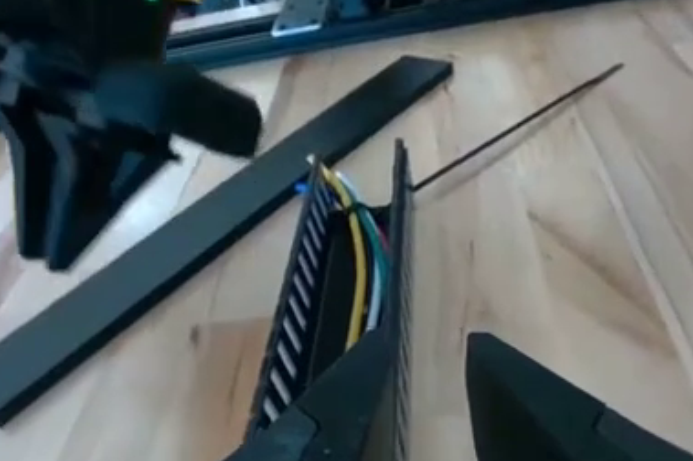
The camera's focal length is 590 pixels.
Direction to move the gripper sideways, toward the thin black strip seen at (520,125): right.
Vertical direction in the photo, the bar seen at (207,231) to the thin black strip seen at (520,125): up.
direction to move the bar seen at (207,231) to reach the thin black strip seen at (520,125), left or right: right
